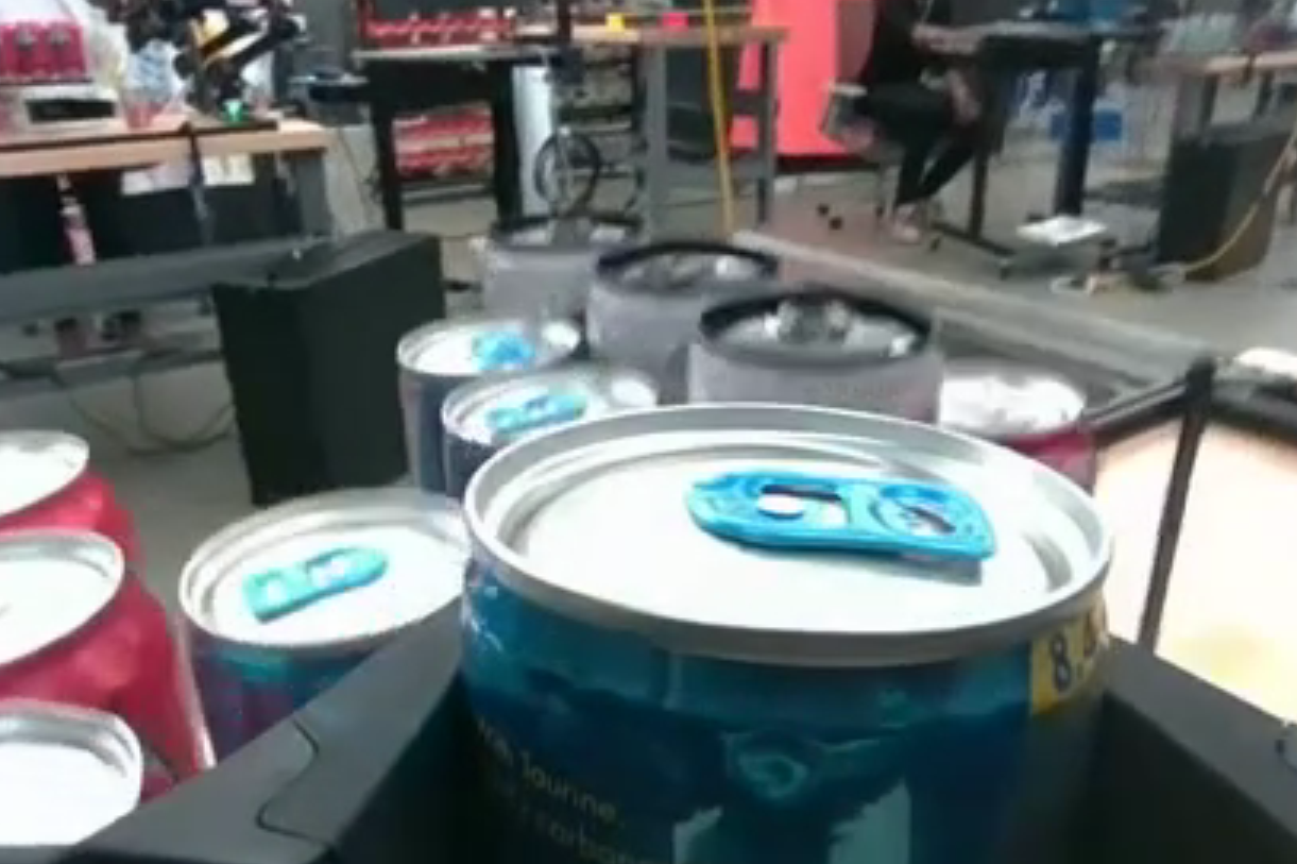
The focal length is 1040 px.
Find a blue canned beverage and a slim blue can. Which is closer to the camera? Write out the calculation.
Blue canned beverage: pixel (788, 642), depth ≈ 6.5 cm
Slim blue can: pixel (326, 575), depth ≈ 17.7 cm
Depths: 6.5 < 17.7
Answer: blue canned beverage
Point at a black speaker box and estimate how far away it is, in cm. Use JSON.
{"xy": [313, 323], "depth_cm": 226.7}
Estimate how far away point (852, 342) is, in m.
0.23
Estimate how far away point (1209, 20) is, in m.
4.38
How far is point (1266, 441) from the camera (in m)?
0.67
